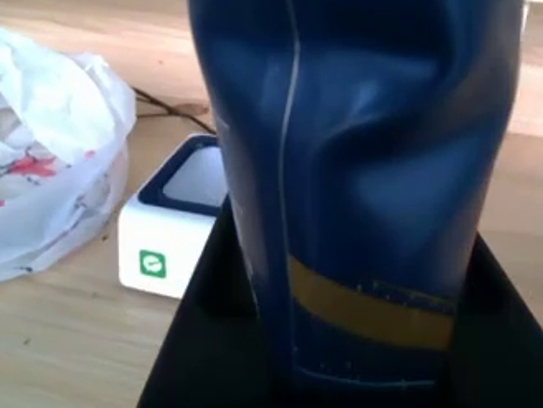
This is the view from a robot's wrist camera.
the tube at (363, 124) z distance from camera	2.0 inches
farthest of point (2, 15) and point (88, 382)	Point (2, 15)
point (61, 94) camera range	20.4 inches
